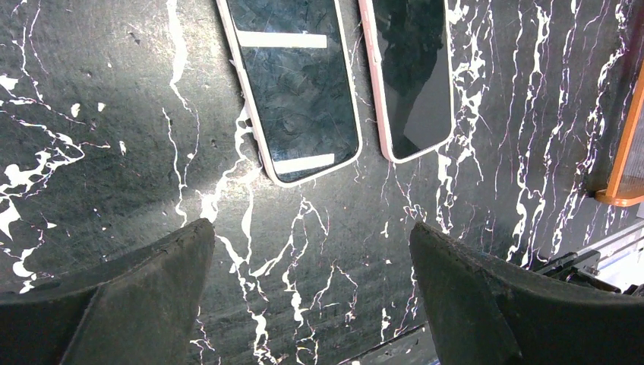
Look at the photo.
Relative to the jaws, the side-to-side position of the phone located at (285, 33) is 17 mm to the left.
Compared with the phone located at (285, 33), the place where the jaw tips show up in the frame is lower.
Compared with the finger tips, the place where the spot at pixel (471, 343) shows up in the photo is lower.
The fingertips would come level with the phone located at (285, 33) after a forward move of 118 mm.
